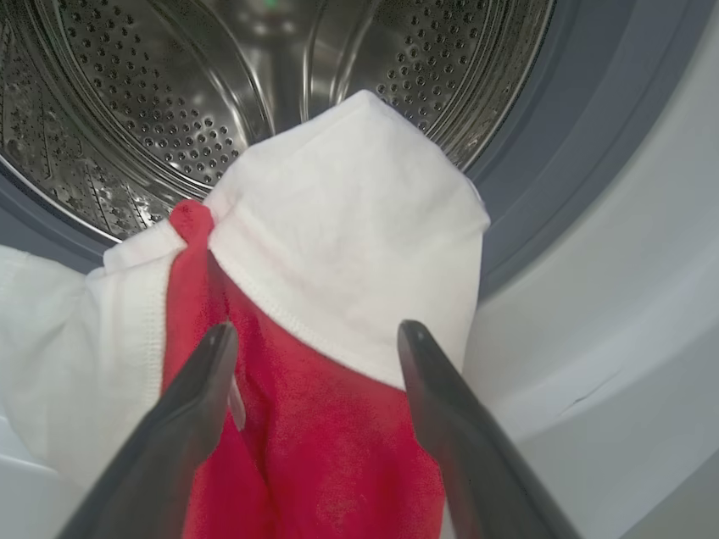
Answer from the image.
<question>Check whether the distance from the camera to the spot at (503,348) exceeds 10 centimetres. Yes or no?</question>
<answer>Yes.</answer>
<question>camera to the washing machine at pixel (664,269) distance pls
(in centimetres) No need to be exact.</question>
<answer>The washing machine at pixel (664,269) sits about 18 centimetres away.</answer>
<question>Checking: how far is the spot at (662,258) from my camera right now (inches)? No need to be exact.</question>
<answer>Somewhere near 7 inches.</answer>
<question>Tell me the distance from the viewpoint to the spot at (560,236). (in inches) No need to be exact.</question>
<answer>About 7 inches.</answer>
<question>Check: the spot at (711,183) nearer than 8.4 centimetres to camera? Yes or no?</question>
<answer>No.</answer>
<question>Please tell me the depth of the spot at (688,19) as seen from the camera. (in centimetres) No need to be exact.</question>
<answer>It's about 13 centimetres away.</answer>
